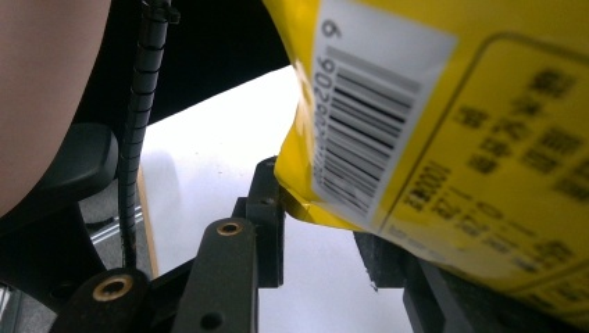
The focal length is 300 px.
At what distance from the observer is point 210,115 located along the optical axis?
34.3cm

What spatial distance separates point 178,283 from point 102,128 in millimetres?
229

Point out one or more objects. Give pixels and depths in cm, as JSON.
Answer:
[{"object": "barcode label", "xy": [368, 125], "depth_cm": 5.1}]

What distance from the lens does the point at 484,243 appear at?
50 millimetres

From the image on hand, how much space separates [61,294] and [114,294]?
13.05 inches

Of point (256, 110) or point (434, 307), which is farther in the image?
point (256, 110)

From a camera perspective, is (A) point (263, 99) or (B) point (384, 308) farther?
(A) point (263, 99)

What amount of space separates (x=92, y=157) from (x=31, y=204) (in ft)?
0.15

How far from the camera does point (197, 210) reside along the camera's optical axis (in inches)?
10.05

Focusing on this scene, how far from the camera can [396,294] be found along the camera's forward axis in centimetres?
17.7

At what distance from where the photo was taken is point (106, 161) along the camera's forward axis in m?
0.22

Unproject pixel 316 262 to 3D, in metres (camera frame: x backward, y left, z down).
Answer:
(-0.202, -0.015, 0.065)

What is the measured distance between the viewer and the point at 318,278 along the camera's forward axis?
19.4cm

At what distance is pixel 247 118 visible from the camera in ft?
1.06

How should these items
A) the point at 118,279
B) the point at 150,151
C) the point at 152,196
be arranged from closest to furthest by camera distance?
the point at 118,279, the point at 152,196, the point at 150,151

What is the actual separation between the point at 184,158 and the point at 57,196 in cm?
11.6

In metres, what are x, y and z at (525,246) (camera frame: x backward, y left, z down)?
(-0.047, -0.037, 0.013)

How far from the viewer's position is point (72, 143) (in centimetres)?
23.0
